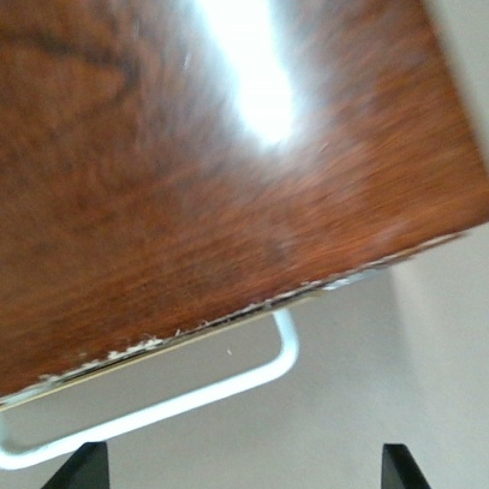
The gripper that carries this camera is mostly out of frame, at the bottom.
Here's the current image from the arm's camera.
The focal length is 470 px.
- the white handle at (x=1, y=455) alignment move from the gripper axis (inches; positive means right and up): [-4.8, -0.9]
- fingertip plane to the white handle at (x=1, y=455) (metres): 0.059
